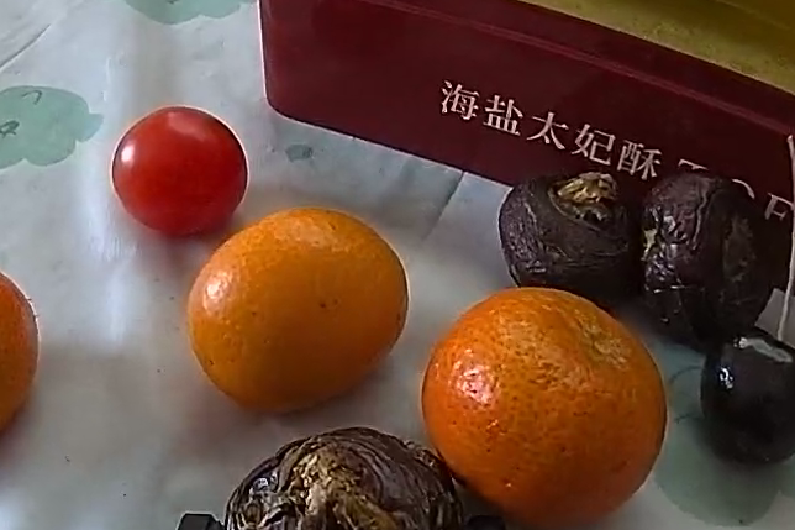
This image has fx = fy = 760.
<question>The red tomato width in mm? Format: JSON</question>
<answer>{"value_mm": 32}</answer>
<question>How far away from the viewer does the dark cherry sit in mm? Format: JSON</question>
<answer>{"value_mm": 128}</answer>
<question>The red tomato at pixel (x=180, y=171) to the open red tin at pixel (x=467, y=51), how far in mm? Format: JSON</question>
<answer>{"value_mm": 72}</answer>
